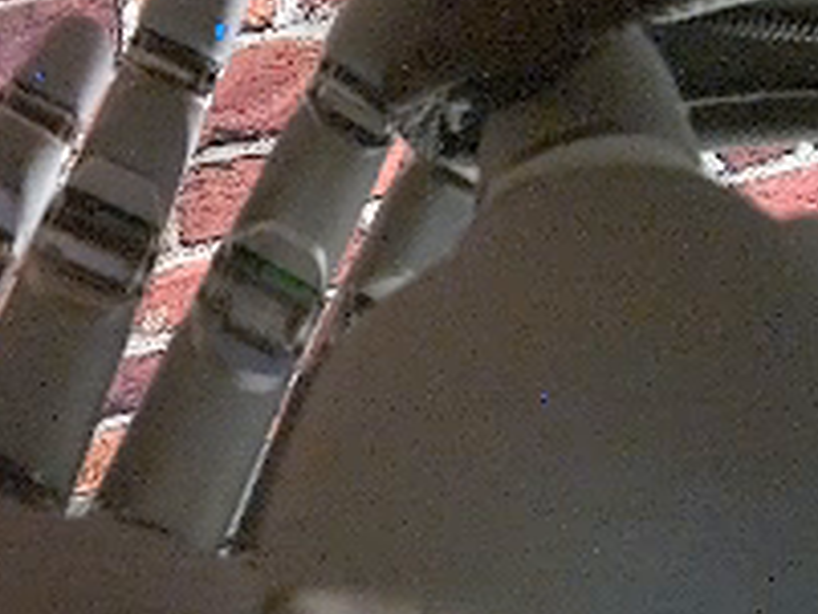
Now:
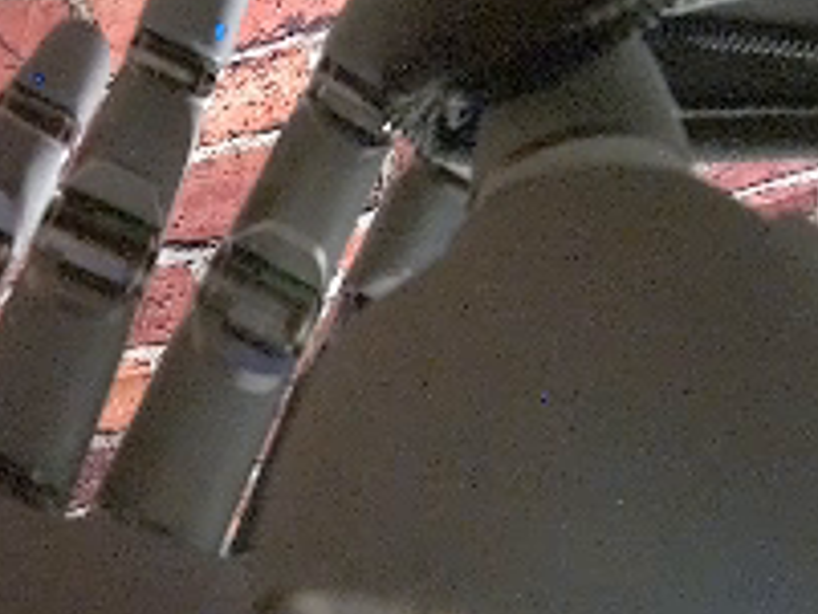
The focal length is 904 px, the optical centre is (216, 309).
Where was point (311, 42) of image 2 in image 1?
out of view
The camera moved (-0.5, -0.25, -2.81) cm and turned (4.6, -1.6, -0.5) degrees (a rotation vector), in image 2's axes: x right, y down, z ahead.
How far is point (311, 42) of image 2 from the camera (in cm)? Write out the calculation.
Same point in image 1: out of view, so can't triangulate
Estimated depth ~ 55.5 cm
